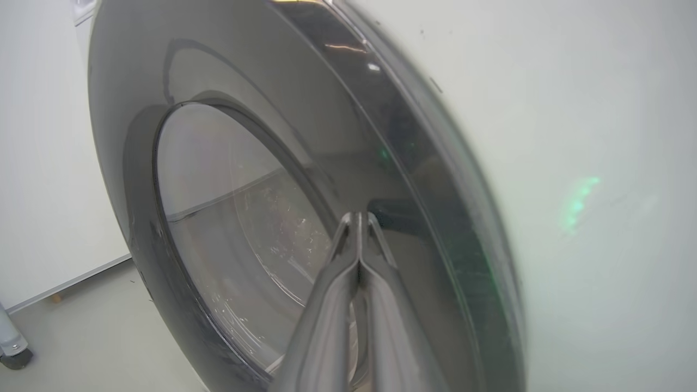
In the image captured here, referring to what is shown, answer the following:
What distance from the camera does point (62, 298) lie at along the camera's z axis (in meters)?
0.795

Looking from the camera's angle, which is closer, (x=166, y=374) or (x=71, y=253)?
(x=166, y=374)

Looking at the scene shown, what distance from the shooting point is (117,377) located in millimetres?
588

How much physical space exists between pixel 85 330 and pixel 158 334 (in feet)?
0.695

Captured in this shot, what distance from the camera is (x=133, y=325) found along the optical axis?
0.722 m

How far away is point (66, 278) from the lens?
804mm

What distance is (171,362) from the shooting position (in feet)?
2.071

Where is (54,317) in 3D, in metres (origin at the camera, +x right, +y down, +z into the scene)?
(-0.849, 0.357, 0.726)

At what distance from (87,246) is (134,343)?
40.0 cm

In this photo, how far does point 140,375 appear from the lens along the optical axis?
59.6 cm

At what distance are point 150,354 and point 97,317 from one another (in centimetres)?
25.0

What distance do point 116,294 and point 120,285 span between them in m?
0.049

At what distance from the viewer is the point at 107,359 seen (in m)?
0.627

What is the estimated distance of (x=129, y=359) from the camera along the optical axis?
631mm

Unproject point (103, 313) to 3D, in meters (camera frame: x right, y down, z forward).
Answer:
(-0.712, 0.349, 0.754)
